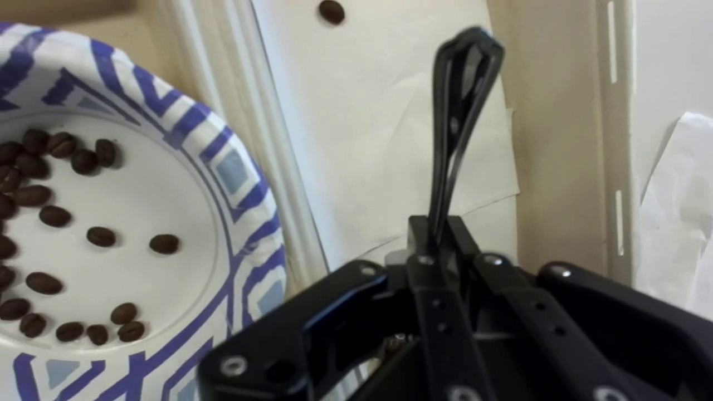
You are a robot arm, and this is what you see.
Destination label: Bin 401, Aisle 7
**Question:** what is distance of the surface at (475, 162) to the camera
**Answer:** 21.4 centimetres.

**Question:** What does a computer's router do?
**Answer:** Directs data between networks

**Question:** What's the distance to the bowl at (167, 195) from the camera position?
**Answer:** 16.7 centimetres.

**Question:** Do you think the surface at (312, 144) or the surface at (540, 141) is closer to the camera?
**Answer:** The surface at (312, 144).

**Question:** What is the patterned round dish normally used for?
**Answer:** It is normally used for holding or serving food.

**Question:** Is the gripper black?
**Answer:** Yes, the gripper is black.

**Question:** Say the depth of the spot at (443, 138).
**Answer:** 13.9 centimetres.

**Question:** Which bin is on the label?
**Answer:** Bin 401

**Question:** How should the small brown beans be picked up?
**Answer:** Gently, one at a time.

